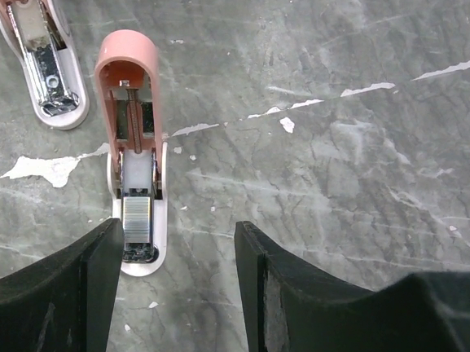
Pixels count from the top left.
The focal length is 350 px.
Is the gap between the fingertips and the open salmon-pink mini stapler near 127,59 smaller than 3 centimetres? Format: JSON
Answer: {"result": false}
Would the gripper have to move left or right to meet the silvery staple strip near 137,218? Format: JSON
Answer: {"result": "left"}
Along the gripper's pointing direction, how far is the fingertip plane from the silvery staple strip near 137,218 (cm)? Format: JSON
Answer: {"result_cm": 1.1}
